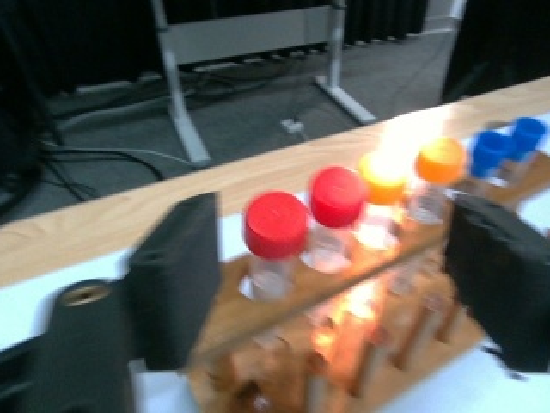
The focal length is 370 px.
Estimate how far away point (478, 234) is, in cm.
7.8
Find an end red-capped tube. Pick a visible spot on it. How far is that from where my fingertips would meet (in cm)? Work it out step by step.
Where the fingertips would meet: pixel (330, 232), depth ≈ 11.4 cm
End red-capped tube: pixel (275, 226), depth ≈ 11.5 cm
Ahead = object depth - fingertip depth = 11.5 - 11.4 = 0.1 cm
Right of the fingertips ≈ -1.7 cm
Down from the fingertips ≈ -0.2 cm
Total distance = √(ahead² + right² + down²) = √(0.1² + (-1.7)² + (-0.2)²) = 1.7 cm
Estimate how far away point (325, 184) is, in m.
0.13
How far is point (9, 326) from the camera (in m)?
0.23
